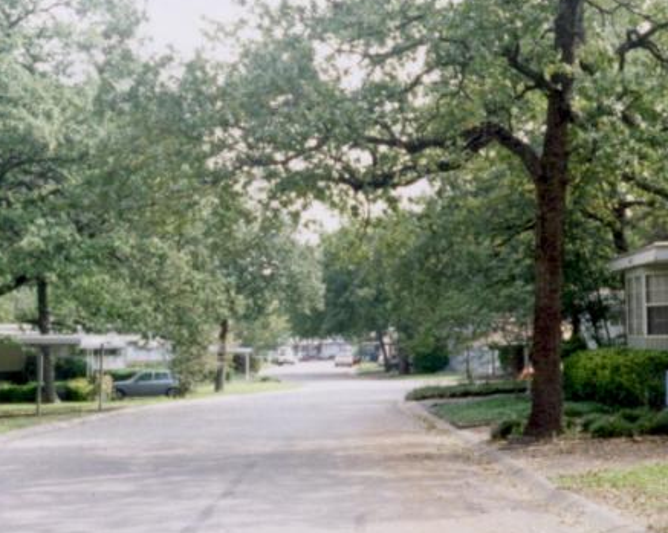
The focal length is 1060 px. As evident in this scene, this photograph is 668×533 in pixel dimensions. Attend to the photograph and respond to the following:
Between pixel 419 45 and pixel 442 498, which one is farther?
pixel 419 45

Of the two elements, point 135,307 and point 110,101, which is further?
point 135,307

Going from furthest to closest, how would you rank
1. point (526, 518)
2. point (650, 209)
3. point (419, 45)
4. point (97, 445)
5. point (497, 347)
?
point (497, 347)
point (650, 209)
point (97, 445)
point (419, 45)
point (526, 518)

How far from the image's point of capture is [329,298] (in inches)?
2801

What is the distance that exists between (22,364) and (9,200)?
20.7 m

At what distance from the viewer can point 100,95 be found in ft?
59.7

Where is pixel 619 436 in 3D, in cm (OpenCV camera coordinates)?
(463, 275, 1705)

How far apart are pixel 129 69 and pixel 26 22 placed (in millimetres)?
8617

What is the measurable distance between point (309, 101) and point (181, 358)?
2619 cm

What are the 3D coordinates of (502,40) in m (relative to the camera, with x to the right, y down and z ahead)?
(2.22, -2.98, 13.88)

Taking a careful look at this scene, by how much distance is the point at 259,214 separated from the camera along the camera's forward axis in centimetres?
1878

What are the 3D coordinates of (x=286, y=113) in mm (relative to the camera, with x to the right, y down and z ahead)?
(-683, -2207, 15303)

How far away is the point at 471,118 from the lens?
57.7 feet

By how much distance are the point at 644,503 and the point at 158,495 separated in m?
5.32

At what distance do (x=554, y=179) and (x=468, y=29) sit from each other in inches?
184

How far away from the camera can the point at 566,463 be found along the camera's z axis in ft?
46.5

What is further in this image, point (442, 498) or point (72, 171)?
point (72, 171)

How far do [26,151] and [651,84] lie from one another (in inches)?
611

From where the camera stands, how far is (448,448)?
17519 mm

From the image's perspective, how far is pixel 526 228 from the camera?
25.4 meters

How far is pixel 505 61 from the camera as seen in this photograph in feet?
52.5

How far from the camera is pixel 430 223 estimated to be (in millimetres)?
23200

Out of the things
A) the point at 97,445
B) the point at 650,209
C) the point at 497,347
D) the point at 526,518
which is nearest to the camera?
the point at 526,518
